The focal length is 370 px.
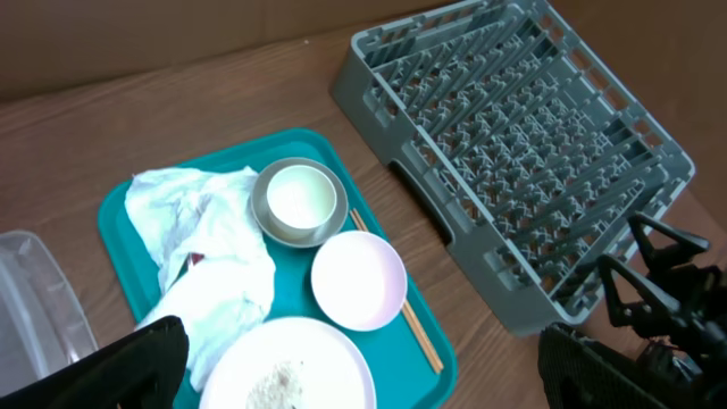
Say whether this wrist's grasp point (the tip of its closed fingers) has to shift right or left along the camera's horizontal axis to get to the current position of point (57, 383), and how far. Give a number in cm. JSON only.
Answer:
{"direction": "left", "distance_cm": 5.0}

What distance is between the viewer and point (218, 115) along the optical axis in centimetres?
52.0

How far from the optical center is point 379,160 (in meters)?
0.581

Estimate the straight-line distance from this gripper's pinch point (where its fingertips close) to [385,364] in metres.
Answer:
0.398

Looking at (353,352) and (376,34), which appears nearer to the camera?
(353,352)

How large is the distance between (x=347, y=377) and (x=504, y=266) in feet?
0.819

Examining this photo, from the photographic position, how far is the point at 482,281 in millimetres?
528

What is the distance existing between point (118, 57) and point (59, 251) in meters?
0.249

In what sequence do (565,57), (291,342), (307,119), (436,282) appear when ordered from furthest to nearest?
1. (565,57)
2. (307,119)
3. (436,282)
4. (291,342)

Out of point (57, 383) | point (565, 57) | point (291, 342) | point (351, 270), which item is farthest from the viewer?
point (565, 57)

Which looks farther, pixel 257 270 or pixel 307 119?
pixel 307 119

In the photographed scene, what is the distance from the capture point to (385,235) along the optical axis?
0.519m

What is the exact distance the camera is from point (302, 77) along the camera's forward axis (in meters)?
0.596

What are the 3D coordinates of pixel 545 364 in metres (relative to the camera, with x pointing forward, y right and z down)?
(0.093, 0.046, 0.040)

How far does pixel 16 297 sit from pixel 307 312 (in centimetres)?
29.2

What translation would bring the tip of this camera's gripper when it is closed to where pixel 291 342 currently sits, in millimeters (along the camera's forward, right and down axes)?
(329, -83, 124)

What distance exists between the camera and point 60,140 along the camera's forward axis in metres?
0.439

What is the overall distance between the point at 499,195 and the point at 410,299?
0.241 metres

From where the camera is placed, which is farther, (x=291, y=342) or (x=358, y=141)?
(x=358, y=141)

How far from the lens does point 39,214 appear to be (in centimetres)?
40.2

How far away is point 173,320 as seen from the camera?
0.294 ft

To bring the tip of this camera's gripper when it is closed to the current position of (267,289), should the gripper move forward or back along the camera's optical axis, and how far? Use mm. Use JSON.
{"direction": "forward", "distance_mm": 334}

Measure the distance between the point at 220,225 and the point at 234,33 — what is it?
29.9cm

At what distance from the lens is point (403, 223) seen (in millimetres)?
548

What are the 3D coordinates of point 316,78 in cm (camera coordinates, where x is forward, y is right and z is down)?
(60.4, -7.9, -20.8)

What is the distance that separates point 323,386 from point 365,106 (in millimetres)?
380

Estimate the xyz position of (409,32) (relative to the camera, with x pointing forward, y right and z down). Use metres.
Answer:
(0.593, 0.072, -0.280)
